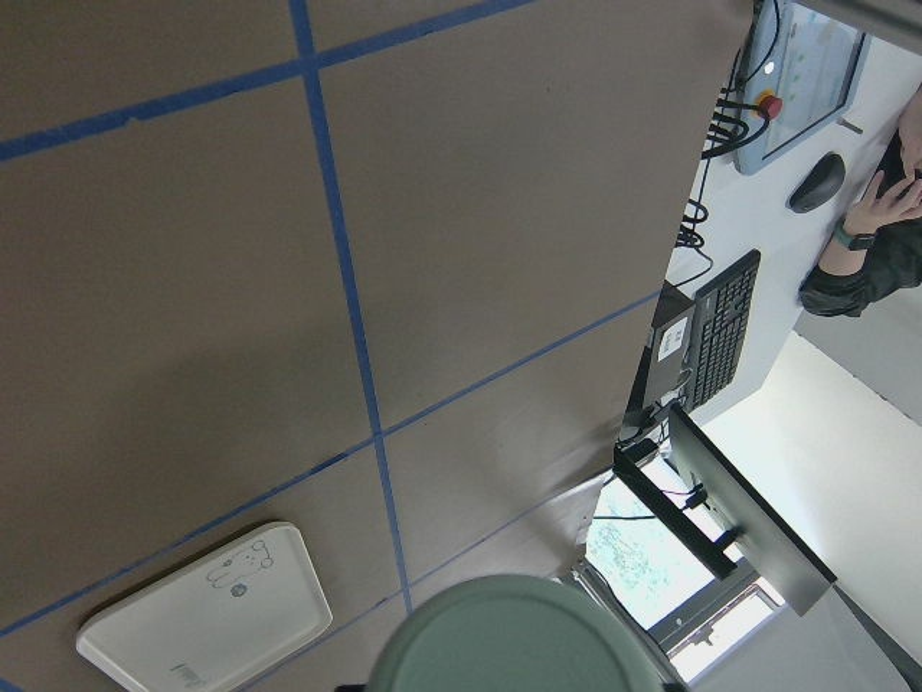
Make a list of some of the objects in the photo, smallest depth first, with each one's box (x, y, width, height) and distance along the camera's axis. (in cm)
white plastic tray: [76, 522, 255, 170], 74.6 cm
computer monitor: [736, 0, 134, 174], 81.7 cm
computer monitor: [667, 407, 170, 209], 102.3 cm
black computer mouse: [787, 153, 59, 60], 109.3 cm
black box: [627, 281, 67, 131], 111.7 cm
black keyboard: [684, 249, 77, 162], 120.8 cm

